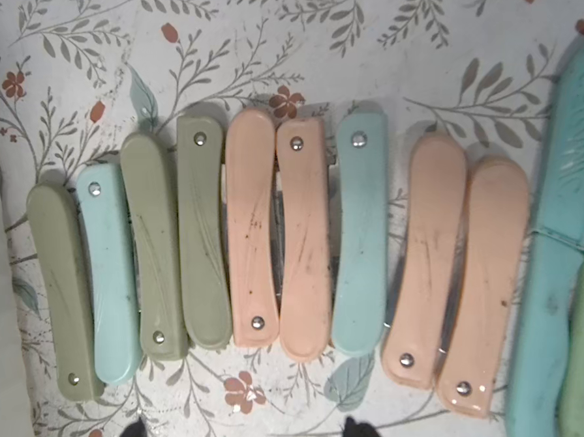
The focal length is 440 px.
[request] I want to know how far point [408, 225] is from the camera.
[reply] 190 mm.
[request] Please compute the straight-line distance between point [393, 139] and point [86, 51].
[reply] 152 mm.
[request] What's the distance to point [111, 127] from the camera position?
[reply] 206 mm.
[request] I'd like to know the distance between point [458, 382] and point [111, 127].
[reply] 188 mm.
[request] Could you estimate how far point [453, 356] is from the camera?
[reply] 191 mm.
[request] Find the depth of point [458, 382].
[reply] 191 mm.
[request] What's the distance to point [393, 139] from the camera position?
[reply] 196 mm.
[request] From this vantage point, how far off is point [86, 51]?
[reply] 205 mm.
